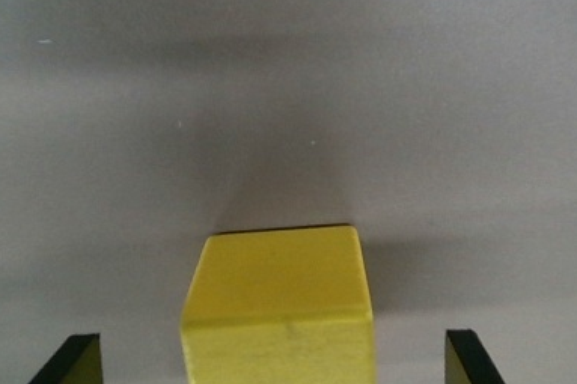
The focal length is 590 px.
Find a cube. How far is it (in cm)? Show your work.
Position in the image: (279, 347)
Endpoints: (185, 354), (374, 340)
Size in the image = √((374 − 185)² + (354 − 340)²) = 190 px
True size ≈ 4.8 cm
Depth = focal length × true size / size in the image = 590 × 4.8 / 190 = 14.9 cm
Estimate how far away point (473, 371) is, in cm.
12.6
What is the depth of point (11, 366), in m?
0.21
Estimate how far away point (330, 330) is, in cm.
14.6
